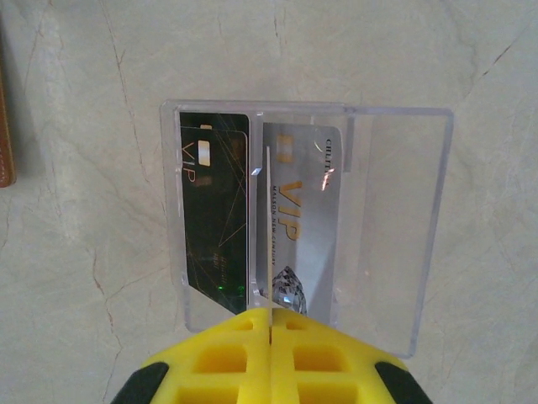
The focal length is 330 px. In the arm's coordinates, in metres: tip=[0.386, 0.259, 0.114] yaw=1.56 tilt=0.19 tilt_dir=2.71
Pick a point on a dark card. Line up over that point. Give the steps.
Dark card: pixel (214, 210)
Going straight down, the gripper lands at: (259, 252)
Gap right in the picture ≈ -0.019 m
Gap up in the picture ≈ 0.016 m
Picture right, in the arm's axes = (cos(yaw), sin(yaw)) = (cos(1.56), sin(1.56)) = (0.011, 1.000)
Picture up, in the arm's axes = (-sin(yaw), cos(yaw)) = (-1.000, 0.011)
Move = gap right × picture right + gap up × picture up = -0.019 × (0.011, 1.000) + 0.016 × (-1.000, 0.011) = (-0.016, -0.019) m
New position = tip + move = (0.386, 0.259) + (-0.016, -0.019) = (0.370, 0.240) m
Length of the move = √((-0.016)² + (-0.019)²) = 0.025 m
Lined up already (within 0.02 m)? 0.025 ≥ 0.02, so no
